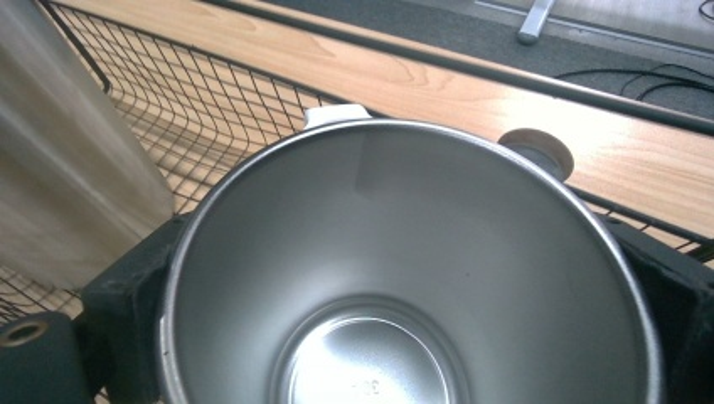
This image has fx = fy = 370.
Q1. Taking 20 centimetres as the threshold, is the spot at 568,127 beyond it from the camera?
A1. Yes.

Q2. Based on this photo, what's the distance between the spot at 620,44 and the spot at 367,85?
A2. About 153.5 centimetres.

Q3. Tell me the distance from the camera to the spot at 367,85.
A3. About 28.7 centimetres.

Q4. How far away does the spot at 620,44 sit from the point where this was shot?
A4. About 135.9 centimetres.

